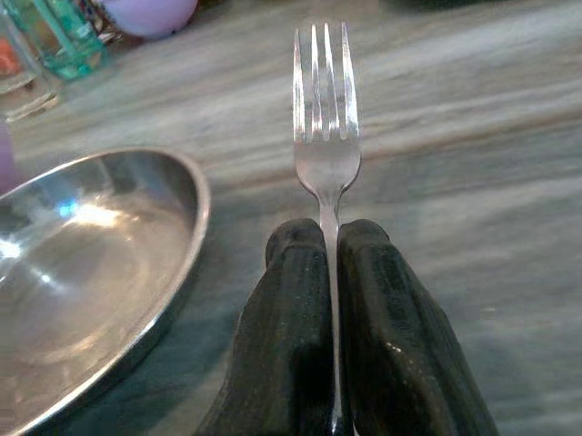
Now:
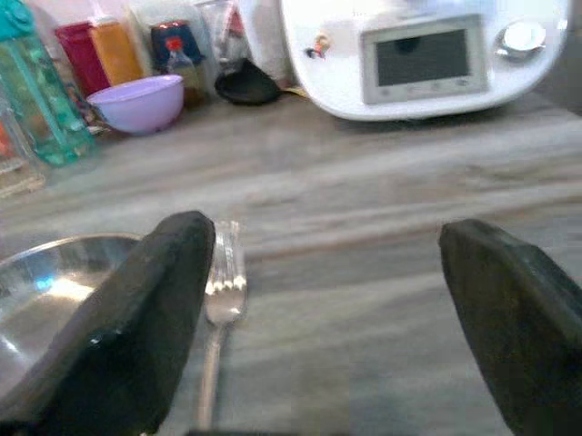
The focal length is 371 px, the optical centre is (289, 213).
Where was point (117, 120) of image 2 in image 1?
[128, 21]
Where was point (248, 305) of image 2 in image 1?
hidden
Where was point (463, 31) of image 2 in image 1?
out of view
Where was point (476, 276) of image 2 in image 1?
on the gripper
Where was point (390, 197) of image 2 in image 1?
[470, 87]
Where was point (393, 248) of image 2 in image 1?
[484, 150]
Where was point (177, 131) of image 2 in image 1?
[196, 31]
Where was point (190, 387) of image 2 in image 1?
hidden
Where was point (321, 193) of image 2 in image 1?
[379, 89]
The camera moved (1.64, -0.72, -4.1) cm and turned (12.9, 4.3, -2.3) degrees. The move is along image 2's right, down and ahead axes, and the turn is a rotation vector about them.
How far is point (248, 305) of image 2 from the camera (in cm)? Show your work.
In image 1: hidden, so can't triangulate
Depth by eye ≈ 20.1 cm
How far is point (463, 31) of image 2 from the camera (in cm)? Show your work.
In image 1: out of view, so can't triangulate
Depth by eye ≈ 36.2 cm
